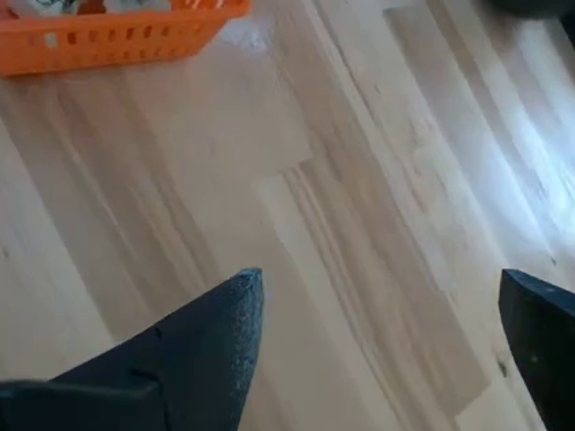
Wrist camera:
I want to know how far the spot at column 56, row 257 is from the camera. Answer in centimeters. Around 19.8 centimeters.
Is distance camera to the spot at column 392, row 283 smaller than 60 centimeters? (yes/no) yes
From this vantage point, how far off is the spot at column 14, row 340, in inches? The spot at column 14, row 340 sits about 7.4 inches away.
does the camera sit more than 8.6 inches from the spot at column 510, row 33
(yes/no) yes
